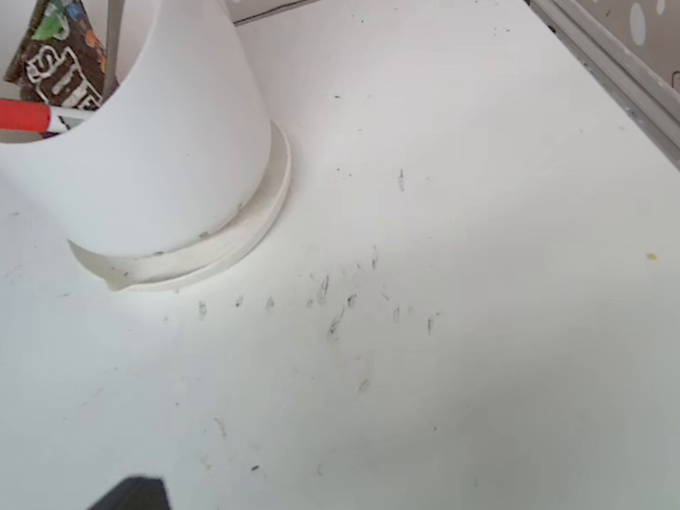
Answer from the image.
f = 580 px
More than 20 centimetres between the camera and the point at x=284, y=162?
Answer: yes
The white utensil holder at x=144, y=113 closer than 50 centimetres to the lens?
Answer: yes
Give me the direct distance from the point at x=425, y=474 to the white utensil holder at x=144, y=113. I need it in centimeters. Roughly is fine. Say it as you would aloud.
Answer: seventeen centimetres
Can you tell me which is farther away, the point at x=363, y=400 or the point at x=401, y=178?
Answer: the point at x=401, y=178
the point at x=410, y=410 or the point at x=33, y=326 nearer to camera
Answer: the point at x=410, y=410
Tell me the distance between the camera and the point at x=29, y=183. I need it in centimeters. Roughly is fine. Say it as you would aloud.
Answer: twenty-five centimetres
